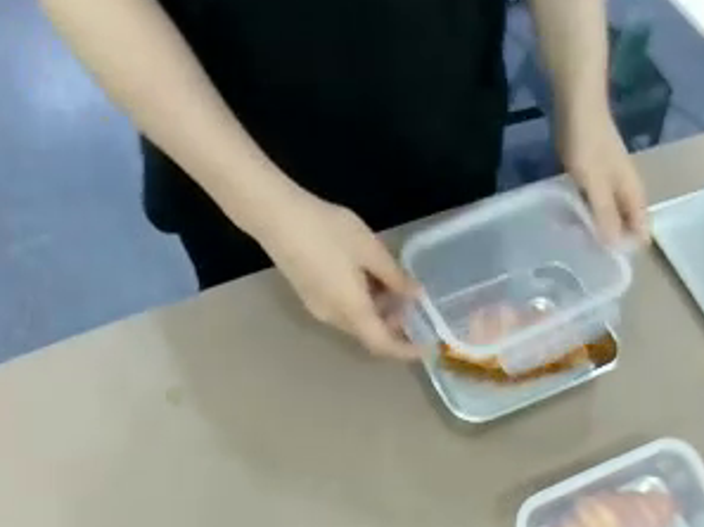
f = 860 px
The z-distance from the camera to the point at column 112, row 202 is 201.3 centimetres.
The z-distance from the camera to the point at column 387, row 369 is 81.9 centimetres.
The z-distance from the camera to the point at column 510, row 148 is 216.7 centimetres.
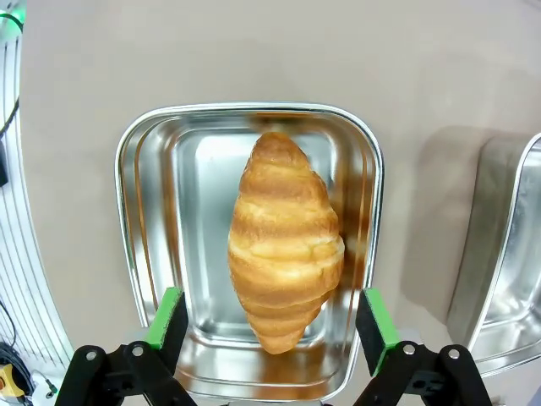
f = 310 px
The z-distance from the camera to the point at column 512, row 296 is 21.2 centimetres.
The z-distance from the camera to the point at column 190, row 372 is 19.4 centimetres.
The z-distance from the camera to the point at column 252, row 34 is 16.8 centimetres.
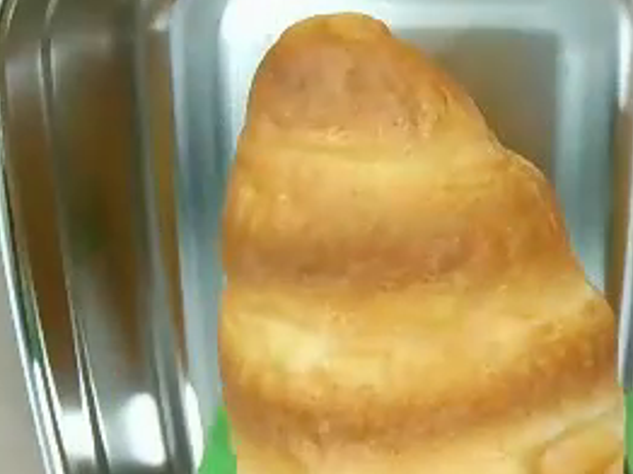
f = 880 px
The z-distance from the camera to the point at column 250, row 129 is 11.4 centimetres.
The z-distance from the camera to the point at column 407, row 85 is 10.6 centimetres.
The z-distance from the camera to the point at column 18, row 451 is 23.9 centimetres.
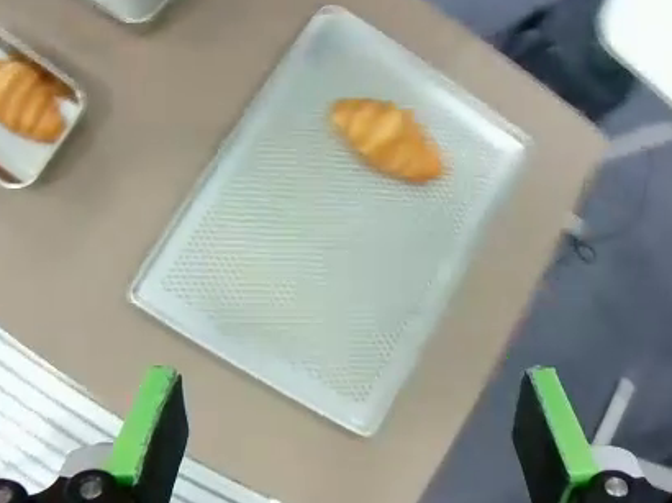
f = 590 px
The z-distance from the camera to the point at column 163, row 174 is 62.2 centimetres.
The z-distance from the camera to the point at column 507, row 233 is 69.5 centimetres.
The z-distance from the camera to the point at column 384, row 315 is 65.8 centimetres.
